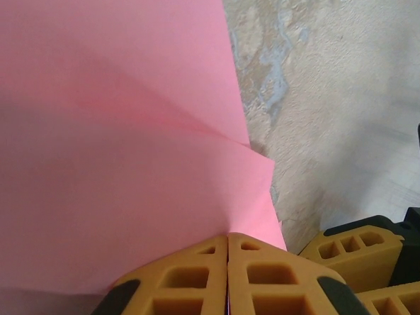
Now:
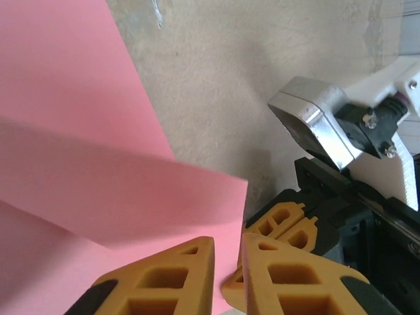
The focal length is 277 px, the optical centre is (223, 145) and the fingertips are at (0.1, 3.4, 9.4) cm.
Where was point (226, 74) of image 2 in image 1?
[364, 75]
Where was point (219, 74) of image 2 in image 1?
[359, 73]
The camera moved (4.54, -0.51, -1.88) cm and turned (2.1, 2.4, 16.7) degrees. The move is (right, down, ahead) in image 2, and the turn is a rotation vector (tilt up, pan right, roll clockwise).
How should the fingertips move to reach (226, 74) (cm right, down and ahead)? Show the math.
Same point in image 1: (364, 75)
Lens distortion: small
With the camera's turn undone = (364, 75) rotated by (-2.1, -2.4, -16.7) degrees = (325, 52)
Disparity in x = 325 - 226 = 99 px
Pixels from centre = 325 - 223 = 102 px
Depth = (focal length · move right - pixels from centre · move ahead) / disparity = (277 · 4.54 - 102 · (-1.88)) / 99 = (1257.58 - (-191.76)) / 99 = 1449.34 / 99 = 14.6 cm
Right of the camera = (x - centre x) · depth / focal length = (226 - 223) · 14.6 / 277 = 0.2 cm
Down from the camera = (y - centre y) · depth / focal length = (74 - 145) · 14.6 / 277 = -3.7 cm
From the fingertips = (right, down, depth) - fingertips = (0.2, -3.7, 14.6) - (0.1, 3.4, 9.4) = (0.1, -7.1, 5.2) cm
Between the fingers? no
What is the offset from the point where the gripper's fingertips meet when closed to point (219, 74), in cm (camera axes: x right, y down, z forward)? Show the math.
Same point in image 1: (359, 73)
Lens distortion: small
With the camera's turn undone = (359, 73) rotated by (-2.1, -2.4, -16.7) degrees = (320, 52)
Disparity in x = 320 - 219 = 101 px
Pixels from centre = 320 - 223 = 97 px
Depth = (focal length · move right - pixels from centre · move ahead) / disparity = (277 · 4.54 - 97 · (-1.88)) / 101 = (1257.58 - (-182.36)) / 101 = 1439.94 / 101 = 14.3 cm
Right of the camera = (x - centre x) · depth / focal length = (219 - 223) · 14.3 / 277 = -0.2 cm
Down from the camera = (y - centre y) · depth / focal length = (74 - 145) · 14.3 / 277 = -3.7 cm
From the fingertips = (right, down, depth) - fingertips = (-0.2, -3.7, 14.3) - (0.1, 3.4, 9.4) = (-0.3, -7.1, 4.9) cm
Between the fingers? no
